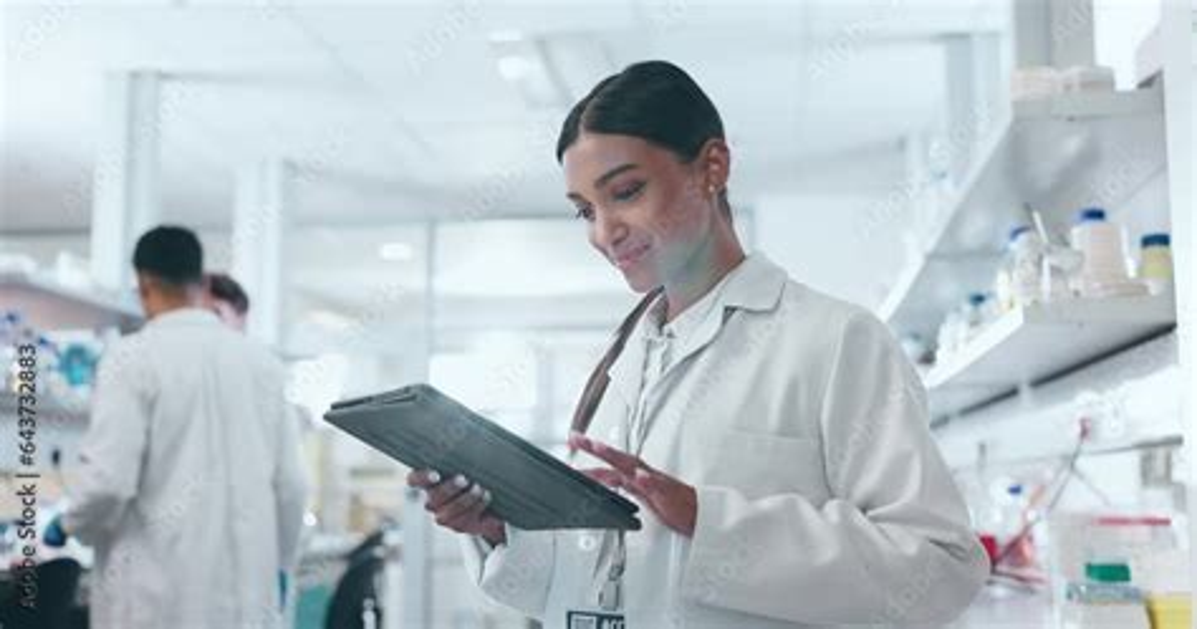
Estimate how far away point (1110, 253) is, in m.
1.794
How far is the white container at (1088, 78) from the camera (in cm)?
176.4
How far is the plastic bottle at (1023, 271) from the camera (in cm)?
193.5
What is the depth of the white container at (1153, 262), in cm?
176.0
